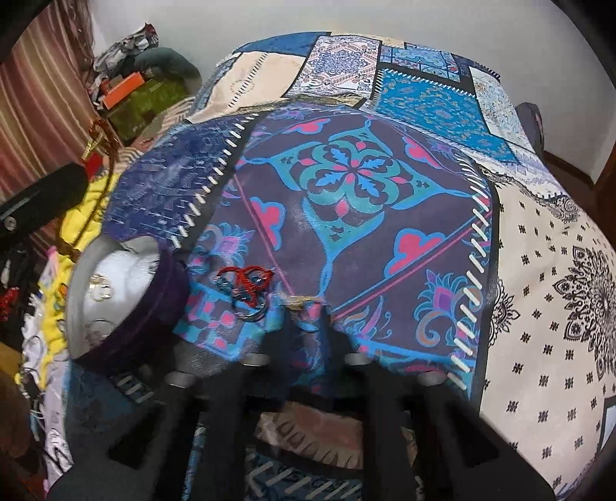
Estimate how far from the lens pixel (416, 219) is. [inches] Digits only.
5.0
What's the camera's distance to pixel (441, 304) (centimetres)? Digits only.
11.5
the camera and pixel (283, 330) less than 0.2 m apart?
yes
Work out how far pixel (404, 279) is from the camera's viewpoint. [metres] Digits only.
0.122
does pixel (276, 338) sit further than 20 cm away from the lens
no
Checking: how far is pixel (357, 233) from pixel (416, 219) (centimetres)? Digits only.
3.7
